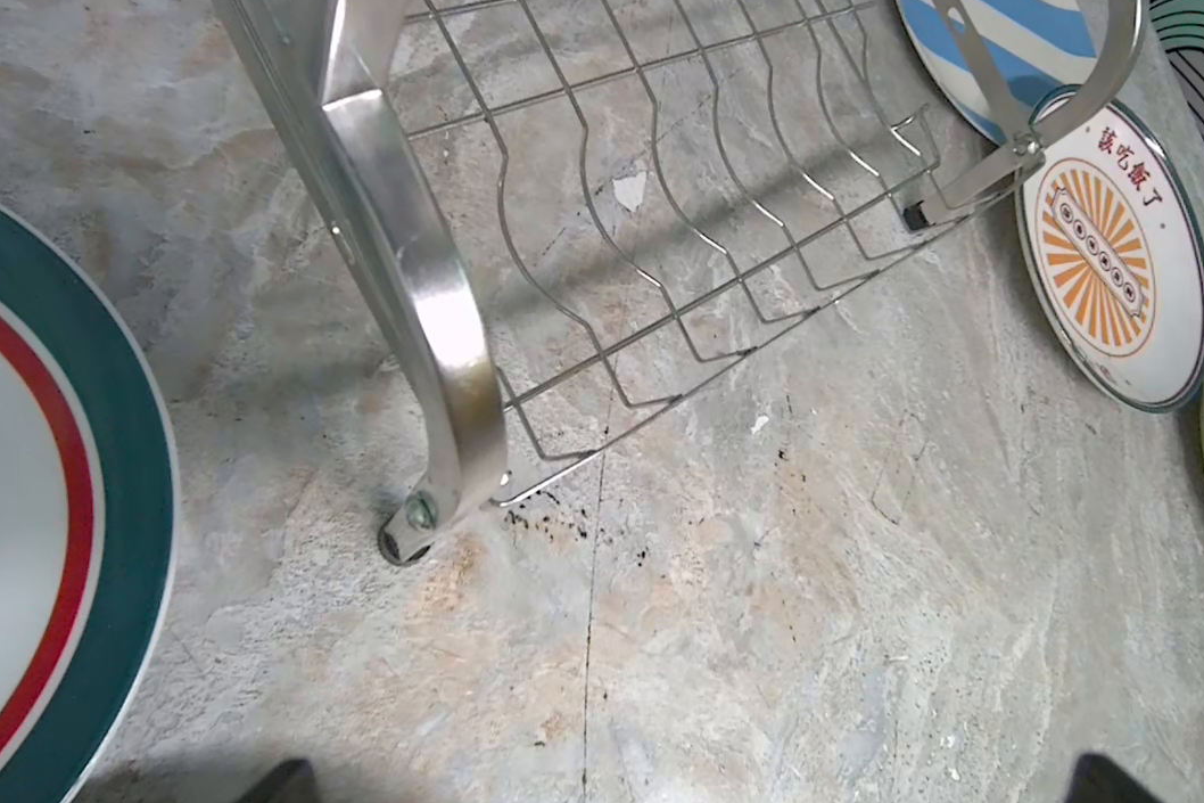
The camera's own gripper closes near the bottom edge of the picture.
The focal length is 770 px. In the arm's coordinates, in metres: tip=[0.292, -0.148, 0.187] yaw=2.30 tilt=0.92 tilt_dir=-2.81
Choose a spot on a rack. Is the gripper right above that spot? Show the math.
Rack: pixel (545, 14)
Spot straight below the gripper: (426, 710)
Error right in the image ≈ 0.019 m
Error up in the image ≈ 0.265 m
Image right, in the arm's axes = (cos(yaw), sin(yaw)) = (cos(2.30), sin(2.30)) = (-0.666, 0.746)
Image up, in the arm's axes = (-sin(yaw), cos(yaw)) = (-0.746, -0.666)
Move = error right * image right + error up * image up = 0.019 * (-0.666, 0.746) + 0.265 * (-0.746, -0.666) = (-0.210, -0.162) m
Target = tip + move = (0.292, -0.148) + (-0.210, -0.162) = (0.082, -0.310) m
Length of the move = sqrt((-0.210)^2 + (-0.162)^2) = 0.265 m
Lined up (within 0.02 m)? 0.265 >= 0.02, so no
